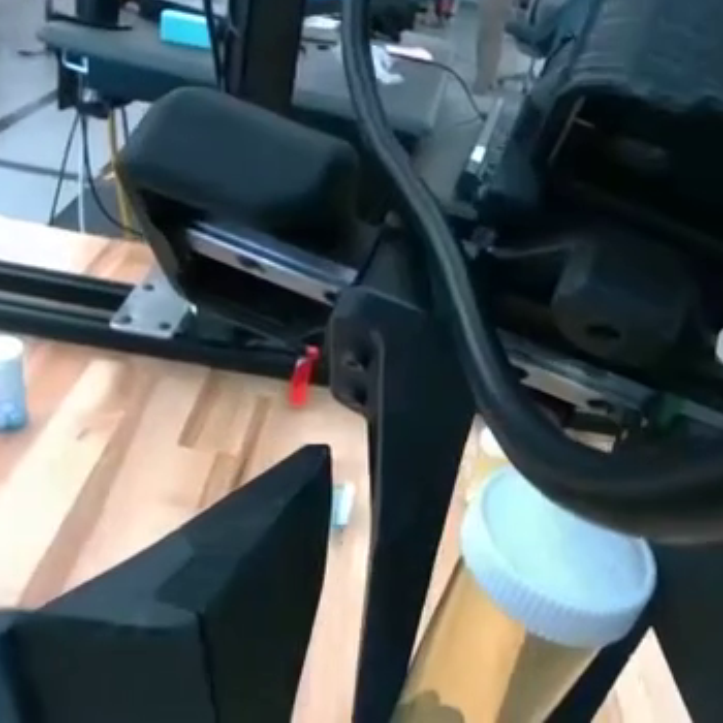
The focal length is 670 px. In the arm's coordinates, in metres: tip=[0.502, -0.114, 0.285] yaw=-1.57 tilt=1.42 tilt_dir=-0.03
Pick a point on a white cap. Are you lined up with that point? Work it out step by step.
White cap: pixel (562, 571)
Spot straight below the gripper: (476, 474)
Gap right in the image ≈ 0.008 m
Gap up in the image ≈ -0.025 m
Image right, in the arm's axes = (cos(yaw), sin(yaw)) = (cos(-1.57), sin(-1.57)) = (0.001, -1.000)
Image up, in the arm's axes = (-sin(yaw), cos(yaw)) = (1.000, 0.001)
Move = gap right · image right + gap up · image up = 0.008 · (0.001, -1.000) + (-0.025) · (1.000, 0.001) = (-0.025, -0.008) m
Goal = tip + move = (0.502, -0.114) + (-0.025, -0.008) = (0.477, -0.122) m
Length of the move = √((-0.025)² + (-0.008)²) = 0.026 m
Lined up (within 0.02 m)? 0.026 ≥ 0.02, so no
